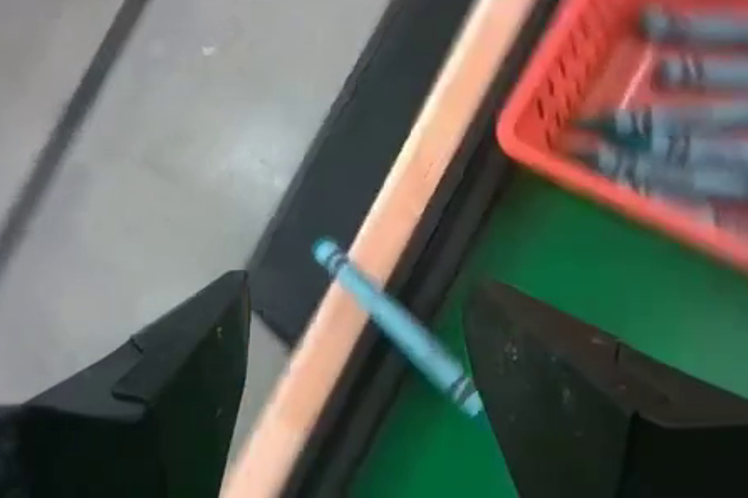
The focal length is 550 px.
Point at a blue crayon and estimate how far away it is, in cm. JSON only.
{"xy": [410, 336], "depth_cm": 18.7}
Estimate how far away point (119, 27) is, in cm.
140.5
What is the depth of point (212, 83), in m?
1.262
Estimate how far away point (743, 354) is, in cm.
17.3
